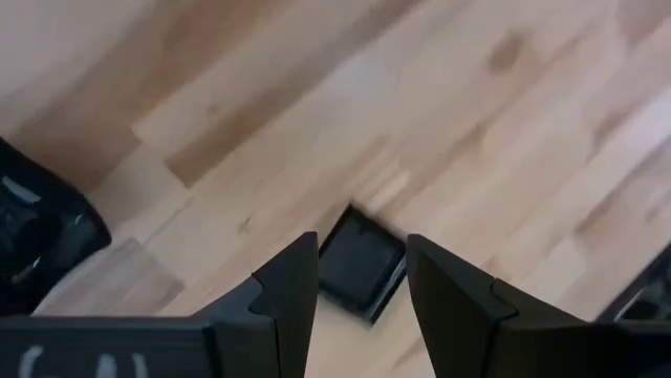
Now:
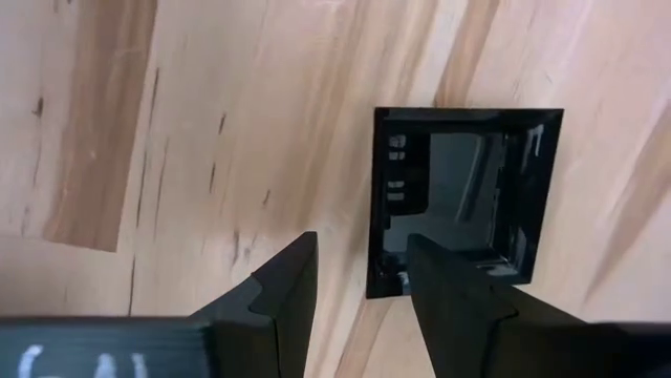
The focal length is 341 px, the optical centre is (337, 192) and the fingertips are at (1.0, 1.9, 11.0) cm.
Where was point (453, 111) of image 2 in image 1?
[380, 227]
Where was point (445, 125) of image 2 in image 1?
[375, 226]
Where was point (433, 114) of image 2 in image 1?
[373, 222]
